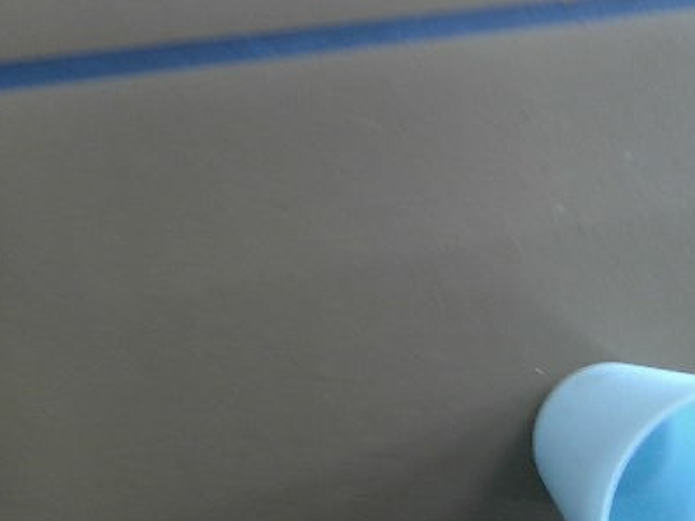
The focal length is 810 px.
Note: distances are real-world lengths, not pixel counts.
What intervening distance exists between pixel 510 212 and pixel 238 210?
9.9 centimetres

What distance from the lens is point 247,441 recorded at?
0.959 feet

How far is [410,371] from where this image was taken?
0.977 feet

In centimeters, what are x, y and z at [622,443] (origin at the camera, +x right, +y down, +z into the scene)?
(7.8, 5.2, 23.0)

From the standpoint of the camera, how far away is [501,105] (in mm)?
296

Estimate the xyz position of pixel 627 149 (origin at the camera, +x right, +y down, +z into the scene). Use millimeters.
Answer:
(106, -42, 302)

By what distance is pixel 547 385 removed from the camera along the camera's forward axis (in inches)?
11.96

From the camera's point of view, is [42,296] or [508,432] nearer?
[42,296]

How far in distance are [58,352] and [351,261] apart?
0.343 feet

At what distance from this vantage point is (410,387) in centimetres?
29.8

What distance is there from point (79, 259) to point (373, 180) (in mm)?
105

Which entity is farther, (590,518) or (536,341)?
(536,341)

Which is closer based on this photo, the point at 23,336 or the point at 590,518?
the point at 590,518

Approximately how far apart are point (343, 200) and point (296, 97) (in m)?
0.040

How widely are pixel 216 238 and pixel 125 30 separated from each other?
7.8 cm

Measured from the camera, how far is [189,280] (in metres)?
0.287

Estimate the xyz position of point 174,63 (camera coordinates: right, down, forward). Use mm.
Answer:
(-60, -68, 283)

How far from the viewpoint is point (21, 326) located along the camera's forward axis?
0.923 ft

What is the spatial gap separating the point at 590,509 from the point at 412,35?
0.559ft

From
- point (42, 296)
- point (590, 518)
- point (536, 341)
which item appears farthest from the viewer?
point (536, 341)

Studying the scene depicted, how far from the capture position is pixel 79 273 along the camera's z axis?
0.283 meters

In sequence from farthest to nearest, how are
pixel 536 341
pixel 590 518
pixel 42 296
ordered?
1. pixel 536 341
2. pixel 42 296
3. pixel 590 518

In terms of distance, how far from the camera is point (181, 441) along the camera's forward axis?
0.290m
